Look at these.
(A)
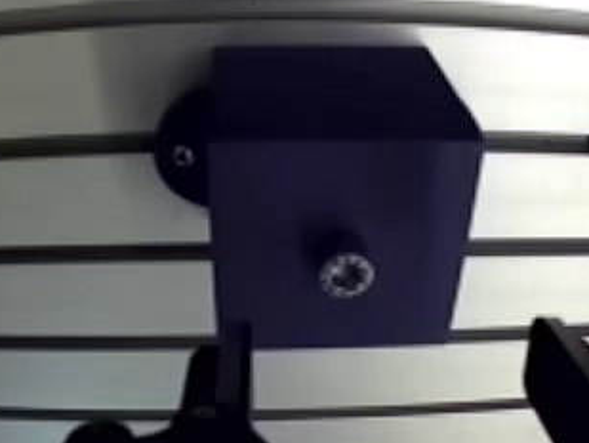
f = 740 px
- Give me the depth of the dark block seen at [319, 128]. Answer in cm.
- 19.6 centimeters
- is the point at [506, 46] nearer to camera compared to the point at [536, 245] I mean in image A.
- yes
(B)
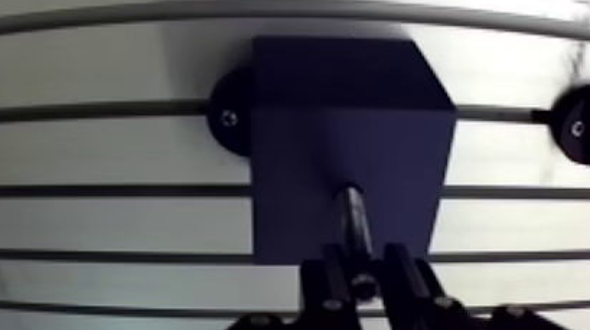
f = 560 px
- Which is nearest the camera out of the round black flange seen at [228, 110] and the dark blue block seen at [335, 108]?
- the dark blue block
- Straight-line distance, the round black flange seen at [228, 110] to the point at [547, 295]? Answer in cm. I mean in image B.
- 25.6 centimeters
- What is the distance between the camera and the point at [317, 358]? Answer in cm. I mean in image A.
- 33.0 centimeters
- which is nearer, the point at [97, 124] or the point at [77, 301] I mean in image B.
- the point at [97, 124]
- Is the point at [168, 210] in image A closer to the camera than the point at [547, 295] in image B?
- yes
